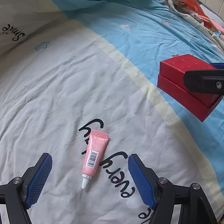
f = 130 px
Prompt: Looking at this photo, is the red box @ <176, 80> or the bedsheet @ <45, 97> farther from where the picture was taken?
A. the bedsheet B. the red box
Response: A. the bedsheet

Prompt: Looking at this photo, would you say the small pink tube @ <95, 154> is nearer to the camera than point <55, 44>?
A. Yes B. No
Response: A. Yes

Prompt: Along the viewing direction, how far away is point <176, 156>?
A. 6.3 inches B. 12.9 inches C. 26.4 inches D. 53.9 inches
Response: A. 6.3 inches

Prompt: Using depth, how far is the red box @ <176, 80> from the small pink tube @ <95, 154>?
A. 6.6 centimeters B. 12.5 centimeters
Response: B. 12.5 centimeters

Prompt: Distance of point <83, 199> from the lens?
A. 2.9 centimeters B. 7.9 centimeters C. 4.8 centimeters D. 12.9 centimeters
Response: D. 12.9 centimeters

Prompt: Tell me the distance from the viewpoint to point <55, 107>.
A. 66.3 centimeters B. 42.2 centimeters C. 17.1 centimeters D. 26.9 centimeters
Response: C. 17.1 centimeters

